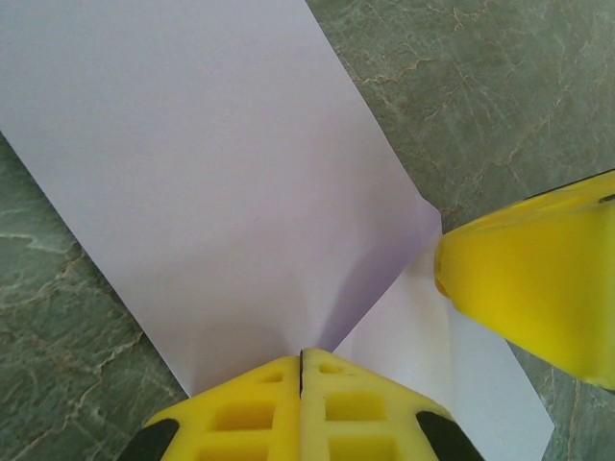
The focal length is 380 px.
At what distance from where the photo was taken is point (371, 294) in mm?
115

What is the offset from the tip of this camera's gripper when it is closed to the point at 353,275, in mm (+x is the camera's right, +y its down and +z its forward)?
(14, -22, 20)

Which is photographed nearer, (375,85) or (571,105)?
(375,85)

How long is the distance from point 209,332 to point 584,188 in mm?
94

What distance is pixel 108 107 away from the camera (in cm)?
8.7

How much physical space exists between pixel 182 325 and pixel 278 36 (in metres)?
0.091

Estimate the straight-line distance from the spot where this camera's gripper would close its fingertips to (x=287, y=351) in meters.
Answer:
0.007

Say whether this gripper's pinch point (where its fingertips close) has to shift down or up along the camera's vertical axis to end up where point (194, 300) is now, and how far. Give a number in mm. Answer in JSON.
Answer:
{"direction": "up", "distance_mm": 19}

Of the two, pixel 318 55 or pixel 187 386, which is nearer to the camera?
pixel 187 386

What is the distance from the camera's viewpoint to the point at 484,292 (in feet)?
0.269

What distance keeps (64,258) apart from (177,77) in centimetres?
5.3

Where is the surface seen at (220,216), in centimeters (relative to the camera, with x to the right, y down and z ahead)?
(-2.1, -0.4, 9.6)

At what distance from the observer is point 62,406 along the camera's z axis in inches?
2.82

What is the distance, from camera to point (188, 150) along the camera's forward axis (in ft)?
0.312

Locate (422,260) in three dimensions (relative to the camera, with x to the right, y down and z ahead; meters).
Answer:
(0.041, 0.010, 0.129)

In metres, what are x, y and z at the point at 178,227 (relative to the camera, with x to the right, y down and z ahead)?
(-0.030, -0.001, 0.090)

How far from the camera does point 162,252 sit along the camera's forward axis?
3.41 inches

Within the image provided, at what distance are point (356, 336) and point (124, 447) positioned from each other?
0.062 m

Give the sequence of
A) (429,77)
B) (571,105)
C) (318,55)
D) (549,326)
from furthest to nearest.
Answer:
(571,105), (429,77), (318,55), (549,326)

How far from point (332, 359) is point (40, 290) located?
0.202ft

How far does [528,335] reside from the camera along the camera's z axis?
0.246 feet

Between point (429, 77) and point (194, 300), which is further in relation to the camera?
point (429, 77)

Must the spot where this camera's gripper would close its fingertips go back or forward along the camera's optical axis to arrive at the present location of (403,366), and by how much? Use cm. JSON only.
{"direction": "forward", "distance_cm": 2.1}

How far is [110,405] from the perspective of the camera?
0.075 m

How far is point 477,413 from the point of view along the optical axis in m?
0.126

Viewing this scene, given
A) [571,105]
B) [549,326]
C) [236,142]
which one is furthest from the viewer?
[571,105]

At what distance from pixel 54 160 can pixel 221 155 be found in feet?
0.123
